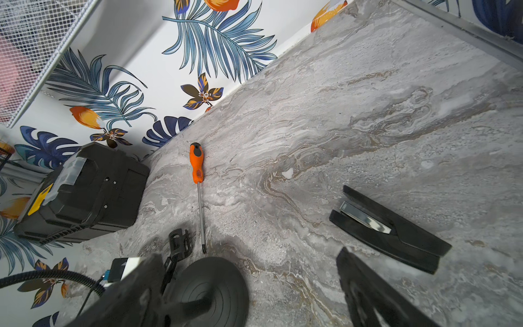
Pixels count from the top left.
the black clip seen at [390, 229] left-right offset (centimeters; count right as positive): 14.5
the orange-handled screwdriver seen at [196, 163] lateral side: left
